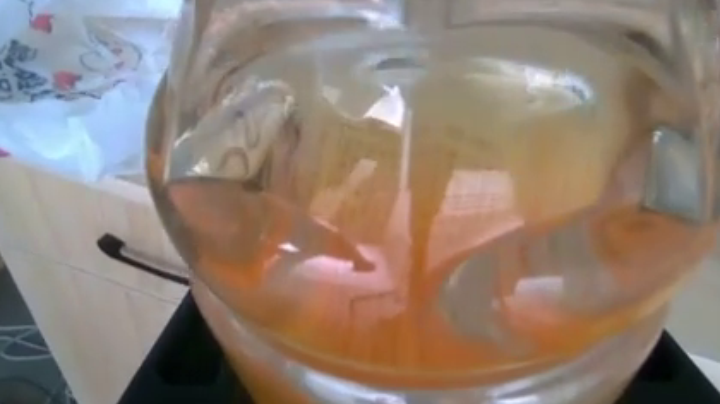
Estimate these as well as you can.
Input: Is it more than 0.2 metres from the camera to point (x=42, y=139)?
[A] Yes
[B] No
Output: [A] Yes
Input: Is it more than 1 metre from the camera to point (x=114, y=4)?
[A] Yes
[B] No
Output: [B] No
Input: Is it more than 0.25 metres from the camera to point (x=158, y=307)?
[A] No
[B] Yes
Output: [B] Yes
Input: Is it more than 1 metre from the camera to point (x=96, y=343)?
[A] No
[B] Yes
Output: [A] No
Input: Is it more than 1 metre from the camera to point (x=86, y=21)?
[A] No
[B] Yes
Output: [A] No
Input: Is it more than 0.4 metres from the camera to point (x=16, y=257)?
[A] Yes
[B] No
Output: [A] Yes
